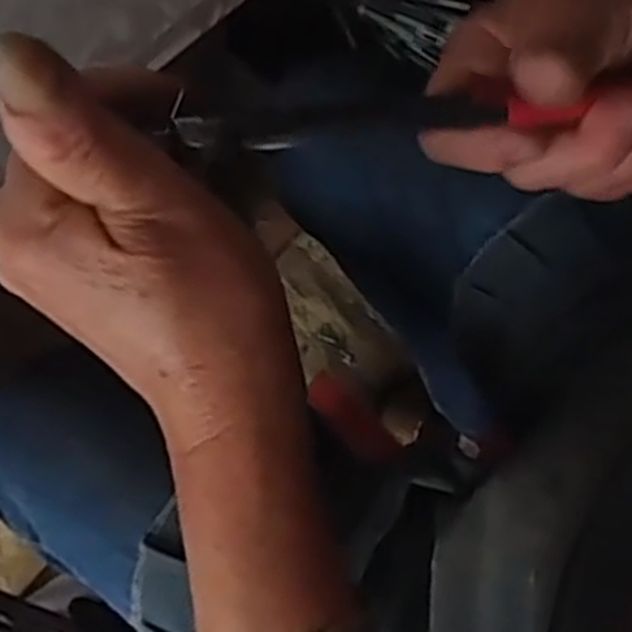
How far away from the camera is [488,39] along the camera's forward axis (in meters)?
0.27

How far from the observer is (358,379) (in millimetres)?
1104

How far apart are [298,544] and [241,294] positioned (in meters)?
0.07

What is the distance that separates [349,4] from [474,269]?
803 mm

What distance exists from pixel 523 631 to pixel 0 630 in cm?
77.4

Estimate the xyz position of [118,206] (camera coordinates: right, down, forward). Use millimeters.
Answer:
(-51, -29, 218)

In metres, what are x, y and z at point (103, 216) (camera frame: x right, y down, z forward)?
(-0.055, -0.027, 0.220)

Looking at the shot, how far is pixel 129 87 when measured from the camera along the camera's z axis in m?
0.25

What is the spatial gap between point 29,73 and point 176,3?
0.607 ft

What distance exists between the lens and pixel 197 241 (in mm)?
225

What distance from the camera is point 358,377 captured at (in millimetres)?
1104

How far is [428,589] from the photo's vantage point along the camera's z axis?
0.43m

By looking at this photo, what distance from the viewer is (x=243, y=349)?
0.772ft

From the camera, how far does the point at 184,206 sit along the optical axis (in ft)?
0.73

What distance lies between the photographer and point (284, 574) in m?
0.23

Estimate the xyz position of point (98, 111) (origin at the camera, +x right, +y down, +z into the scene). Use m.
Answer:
(-0.057, -0.053, 0.214)

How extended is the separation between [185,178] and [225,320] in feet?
0.13
